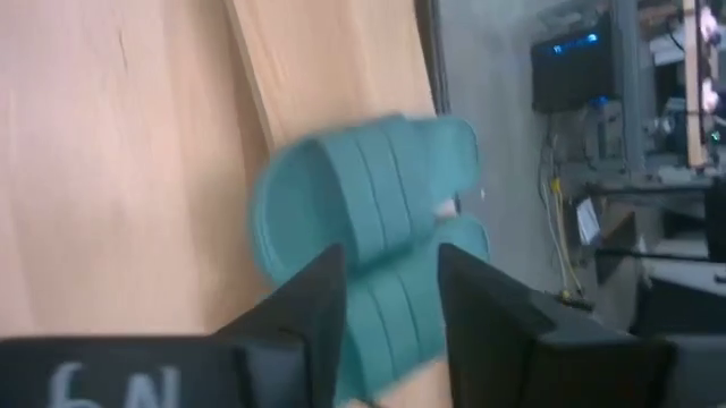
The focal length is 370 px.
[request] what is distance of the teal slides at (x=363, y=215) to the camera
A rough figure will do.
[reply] 25 cm
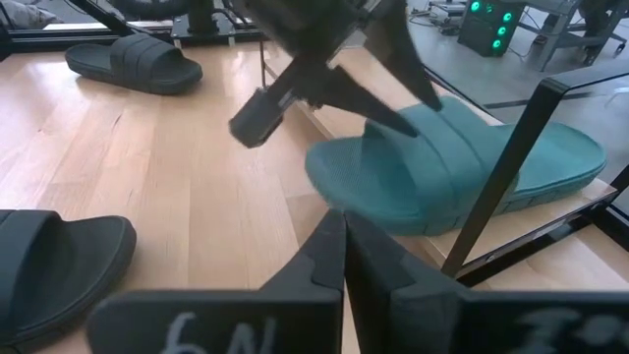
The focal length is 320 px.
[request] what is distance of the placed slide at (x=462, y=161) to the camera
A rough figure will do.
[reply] 21 cm
